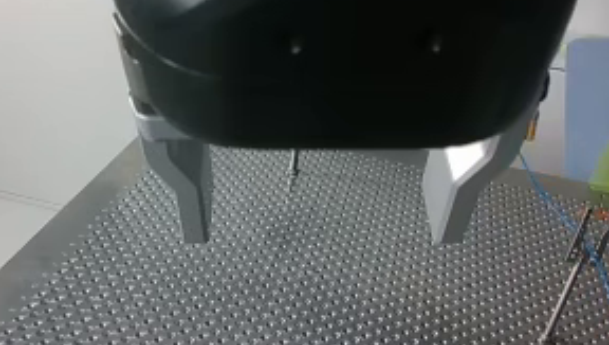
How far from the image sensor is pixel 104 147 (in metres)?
1.779

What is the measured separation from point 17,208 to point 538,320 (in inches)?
65.51

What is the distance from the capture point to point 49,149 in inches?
71.87

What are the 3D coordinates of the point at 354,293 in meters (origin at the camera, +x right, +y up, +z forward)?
(0.057, -0.138, 0.731)

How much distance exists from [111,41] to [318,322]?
3.852 ft

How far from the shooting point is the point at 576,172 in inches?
48.73

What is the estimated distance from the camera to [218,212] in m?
0.838

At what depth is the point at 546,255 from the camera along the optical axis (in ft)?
2.787

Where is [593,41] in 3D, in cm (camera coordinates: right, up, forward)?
(59.5, 27.0, 138.3)

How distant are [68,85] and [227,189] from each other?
1.005 meters

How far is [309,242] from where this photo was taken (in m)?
0.805

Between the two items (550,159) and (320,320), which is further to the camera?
(550,159)

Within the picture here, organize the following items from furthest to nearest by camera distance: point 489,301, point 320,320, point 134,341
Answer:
point 489,301
point 320,320
point 134,341

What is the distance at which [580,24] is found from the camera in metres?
1.468

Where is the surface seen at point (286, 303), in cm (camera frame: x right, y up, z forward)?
(-2.0, -14.4, 69.9)

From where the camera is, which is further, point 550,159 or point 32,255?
point 550,159

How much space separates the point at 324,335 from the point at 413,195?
33.5 centimetres

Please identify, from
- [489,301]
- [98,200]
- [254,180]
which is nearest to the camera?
[489,301]

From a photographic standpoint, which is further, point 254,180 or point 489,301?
point 254,180

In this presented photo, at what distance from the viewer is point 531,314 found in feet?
2.424

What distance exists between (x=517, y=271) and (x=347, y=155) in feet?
1.072

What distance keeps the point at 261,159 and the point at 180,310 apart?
0.355m

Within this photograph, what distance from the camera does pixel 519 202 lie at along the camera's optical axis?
960mm
